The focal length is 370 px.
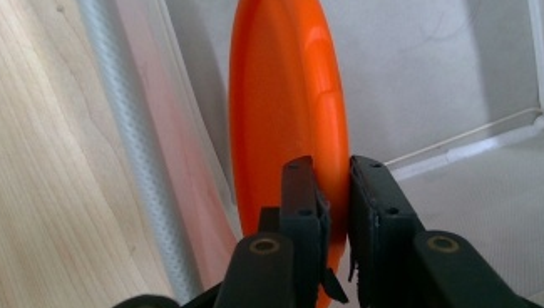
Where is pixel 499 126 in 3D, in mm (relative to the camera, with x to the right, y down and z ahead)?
(186, -23, 282)

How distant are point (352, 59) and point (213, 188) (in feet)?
0.46

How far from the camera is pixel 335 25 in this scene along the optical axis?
0.854 feet

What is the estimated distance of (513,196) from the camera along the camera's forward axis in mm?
210

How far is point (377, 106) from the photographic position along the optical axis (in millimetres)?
272

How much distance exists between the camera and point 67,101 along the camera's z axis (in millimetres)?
250

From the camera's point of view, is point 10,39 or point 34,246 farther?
point 34,246

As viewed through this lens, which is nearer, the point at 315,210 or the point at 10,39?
the point at 315,210

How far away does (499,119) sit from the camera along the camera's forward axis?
28.1cm

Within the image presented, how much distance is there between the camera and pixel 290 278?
0.06m

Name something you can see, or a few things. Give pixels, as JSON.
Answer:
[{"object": "orange plate", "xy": [282, 128]}]

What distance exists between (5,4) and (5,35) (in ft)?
0.06

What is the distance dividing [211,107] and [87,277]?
0.15 m

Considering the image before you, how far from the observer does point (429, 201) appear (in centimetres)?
24.0

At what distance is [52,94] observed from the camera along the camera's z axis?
24.9 cm

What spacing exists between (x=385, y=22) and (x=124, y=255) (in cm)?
25.5

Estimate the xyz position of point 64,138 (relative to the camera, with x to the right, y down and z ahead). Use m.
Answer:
(-0.138, -0.011, 0.254)
